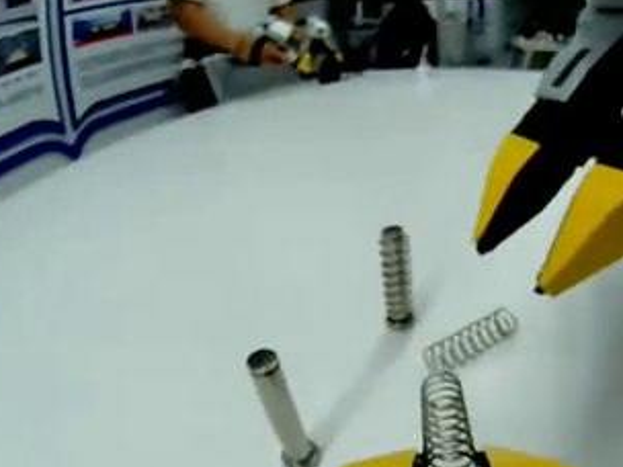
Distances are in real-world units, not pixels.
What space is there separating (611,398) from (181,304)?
0.892 ft

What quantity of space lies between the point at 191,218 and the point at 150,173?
264mm

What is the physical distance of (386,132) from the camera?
2.139ft

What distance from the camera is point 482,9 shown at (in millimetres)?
3023

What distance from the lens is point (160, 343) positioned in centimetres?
26.3

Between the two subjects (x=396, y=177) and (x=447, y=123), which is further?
(x=447, y=123)

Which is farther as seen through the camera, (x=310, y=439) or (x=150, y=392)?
(x=150, y=392)

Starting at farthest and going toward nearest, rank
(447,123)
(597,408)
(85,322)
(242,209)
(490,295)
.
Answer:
1. (447,123)
2. (242,209)
3. (85,322)
4. (490,295)
5. (597,408)

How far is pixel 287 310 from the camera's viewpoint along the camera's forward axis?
0.891 feet

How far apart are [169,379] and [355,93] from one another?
99.3 cm

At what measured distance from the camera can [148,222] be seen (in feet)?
1.517

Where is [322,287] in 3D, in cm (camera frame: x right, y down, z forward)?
(0.7, 3.6, 28.7)

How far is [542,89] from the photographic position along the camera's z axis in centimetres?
15.9

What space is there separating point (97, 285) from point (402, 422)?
29.1 cm

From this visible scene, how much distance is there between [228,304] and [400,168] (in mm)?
276

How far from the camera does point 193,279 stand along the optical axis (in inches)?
12.94

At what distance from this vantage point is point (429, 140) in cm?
57.9

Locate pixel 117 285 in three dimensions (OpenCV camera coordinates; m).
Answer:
(-0.168, 0.041, 0.343)

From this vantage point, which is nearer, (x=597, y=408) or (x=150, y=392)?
(x=597, y=408)

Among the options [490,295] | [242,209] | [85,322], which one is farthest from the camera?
[242,209]

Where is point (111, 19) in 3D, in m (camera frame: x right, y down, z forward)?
(-1.171, -1.123, 1.996)

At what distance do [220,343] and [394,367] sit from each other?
107mm

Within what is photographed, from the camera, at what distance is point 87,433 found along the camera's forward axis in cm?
20.0
